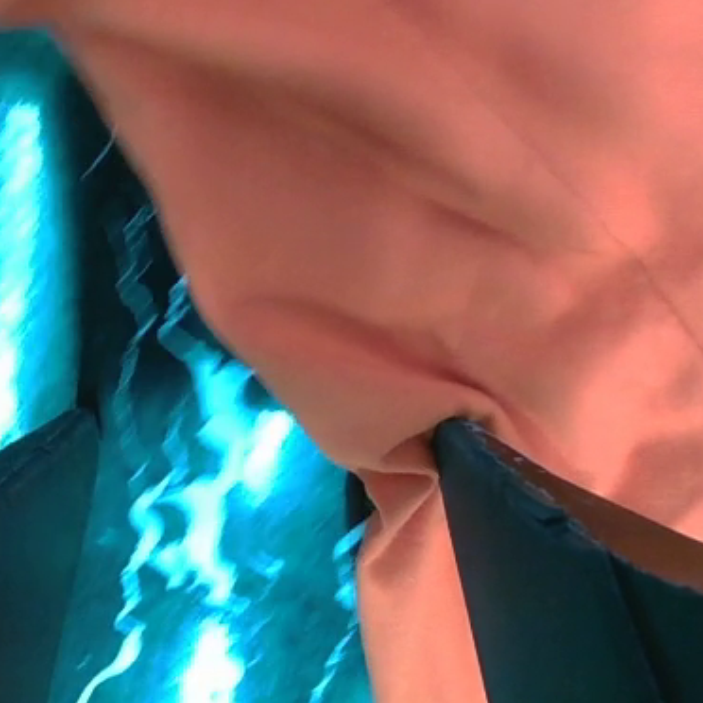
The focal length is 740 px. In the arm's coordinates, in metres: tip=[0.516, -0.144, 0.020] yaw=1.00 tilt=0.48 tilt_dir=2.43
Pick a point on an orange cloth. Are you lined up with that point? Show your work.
Orange cloth: at (511, 150)
Spot straight below the gripper: (266, 419)
Offset right in the picture ≈ 0.043 m
Offset up in the picture ≈ 0.056 m
Picture right, in the arm's axes = (cos(yaw), sin(yaw)) = (cos(1.00), sin(1.00)) = (0.540, 0.841)
Picture up, in the arm's axes = (-sin(yaw), cos(yaw)) = (-0.841, 0.540)
Move = offset right × picture right + offset up × picture up = 0.043 × (0.540, 0.841) + 0.056 × (-0.841, 0.540) = (-0.024, 0.066) m
Goal = tip + move = (0.516, -0.144) + (-0.024, 0.066) = (0.492, -0.078) m
Length of the move = √((-0.024)² + 0.066²) = 0.070 m
Lined up (within 0.02 m)? 0.070 ≥ 0.02, so no
